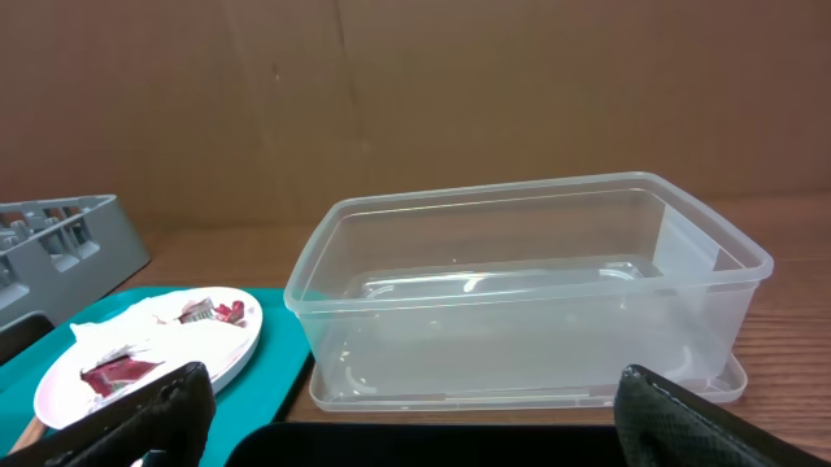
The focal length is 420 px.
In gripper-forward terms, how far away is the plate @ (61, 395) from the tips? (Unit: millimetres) 189 mm ahead.
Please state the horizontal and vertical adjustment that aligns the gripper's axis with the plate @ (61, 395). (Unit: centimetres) Move 29.7 cm to the left and 20.1 cm down.
